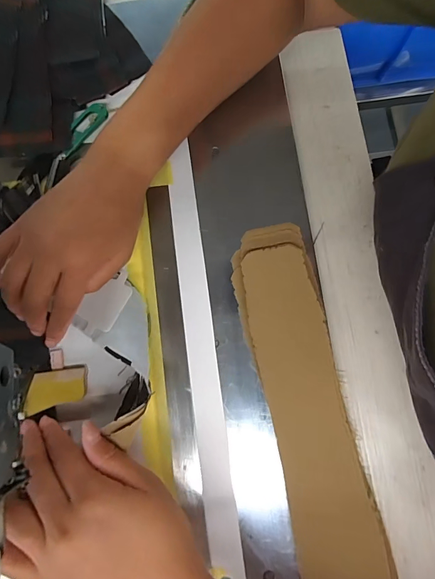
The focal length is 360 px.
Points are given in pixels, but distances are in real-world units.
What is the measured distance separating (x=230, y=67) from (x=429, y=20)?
0.469 ft

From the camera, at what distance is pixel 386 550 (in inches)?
11.58

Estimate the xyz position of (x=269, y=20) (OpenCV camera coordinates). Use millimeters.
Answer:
(41, -209, 244)

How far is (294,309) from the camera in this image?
30.4cm

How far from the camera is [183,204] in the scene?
1.059 ft

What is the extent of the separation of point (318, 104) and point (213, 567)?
1.336ft

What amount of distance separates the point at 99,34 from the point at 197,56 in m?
0.15

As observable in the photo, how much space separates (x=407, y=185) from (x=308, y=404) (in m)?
0.18

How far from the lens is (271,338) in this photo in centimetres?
30.5

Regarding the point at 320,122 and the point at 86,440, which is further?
the point at 320,122

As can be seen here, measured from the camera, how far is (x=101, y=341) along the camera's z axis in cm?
28.3

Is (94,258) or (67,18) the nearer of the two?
(94,258)

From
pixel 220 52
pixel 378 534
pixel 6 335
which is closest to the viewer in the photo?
pixel 220 52

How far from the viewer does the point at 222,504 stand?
30.9 cm

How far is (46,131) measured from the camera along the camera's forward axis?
0.32 m

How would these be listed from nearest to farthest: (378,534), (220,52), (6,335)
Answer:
(220,52)
(378,534)
(6,335)

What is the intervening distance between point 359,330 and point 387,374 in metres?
0.04

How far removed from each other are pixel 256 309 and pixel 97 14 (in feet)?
1.12

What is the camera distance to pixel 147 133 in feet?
0.84

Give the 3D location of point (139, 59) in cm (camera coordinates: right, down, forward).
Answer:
(-7.9, -23.6, 32.9)

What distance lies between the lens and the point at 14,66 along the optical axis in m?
0.30

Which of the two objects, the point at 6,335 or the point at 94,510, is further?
the point at 6,335

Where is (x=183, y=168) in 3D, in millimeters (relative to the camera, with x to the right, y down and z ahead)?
(-31, -118, 322)
